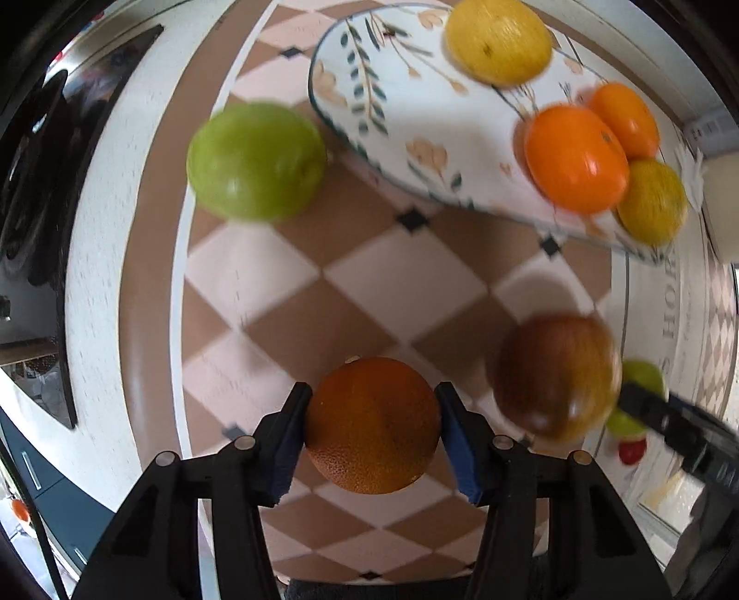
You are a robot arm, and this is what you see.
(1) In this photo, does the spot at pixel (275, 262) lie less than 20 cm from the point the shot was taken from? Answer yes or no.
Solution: yes
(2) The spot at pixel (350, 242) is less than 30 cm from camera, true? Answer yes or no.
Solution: yes
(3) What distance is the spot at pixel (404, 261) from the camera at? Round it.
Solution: roughly 13 cm
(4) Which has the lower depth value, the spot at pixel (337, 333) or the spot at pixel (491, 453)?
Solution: the spot at pixel (491, 453)
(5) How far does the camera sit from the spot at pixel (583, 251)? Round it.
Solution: roughly 14 cm
